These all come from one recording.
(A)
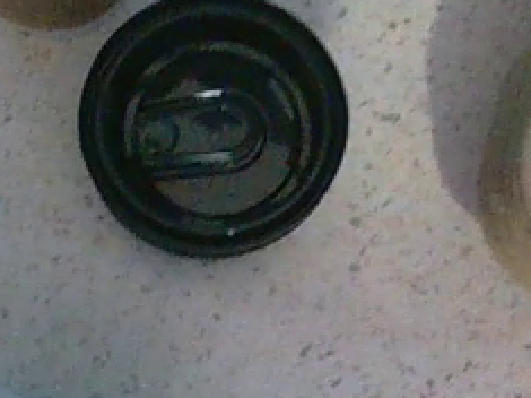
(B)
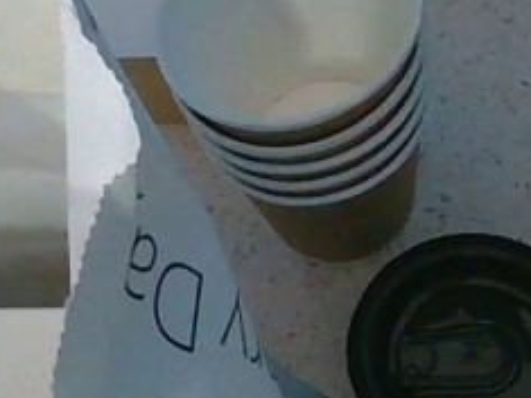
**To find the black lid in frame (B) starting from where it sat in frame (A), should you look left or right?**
right

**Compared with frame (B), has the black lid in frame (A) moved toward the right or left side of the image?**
left

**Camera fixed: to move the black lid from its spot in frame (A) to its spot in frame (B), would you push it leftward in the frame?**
no

